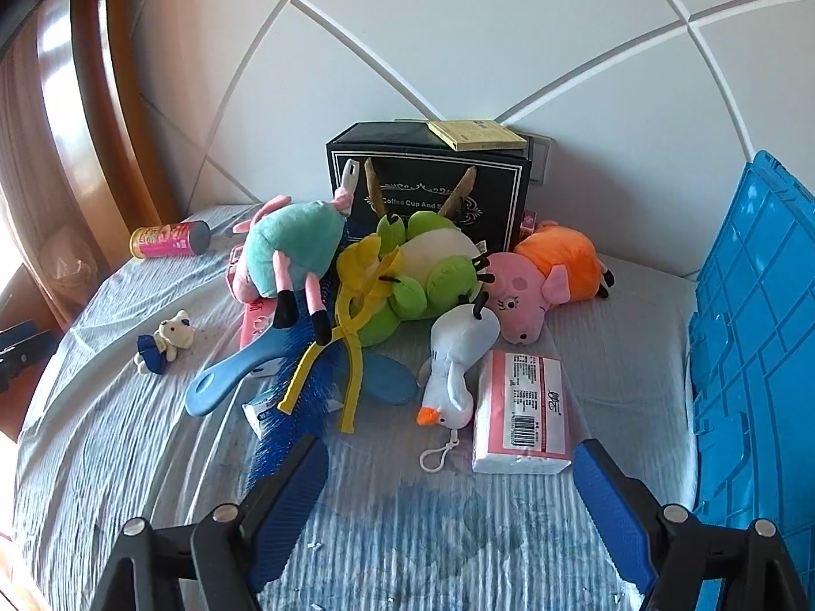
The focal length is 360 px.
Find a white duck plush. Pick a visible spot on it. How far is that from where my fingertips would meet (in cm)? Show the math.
Where the fingertips would meet: pixel (450, 443), depth ≈ 12.9 cm
White duck plush: pixel (462, 336), depth ≈ 33.5 cm
Forward = object depth - fingertip depth = 33.5 - 12.9 = 20.6 cm
Right of the fingertips ≈ 1.3 cm
Down from the fingertips ≈ -4.5 cm
Distance = sqrt(forward^2 + right^2 + down^2) = sqrt(20.6^2 + 1.3^2 + (-4.5)^2) = 21.1 cm
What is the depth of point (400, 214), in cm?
48.7
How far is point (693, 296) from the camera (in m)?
0.513
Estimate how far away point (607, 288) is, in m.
0.508
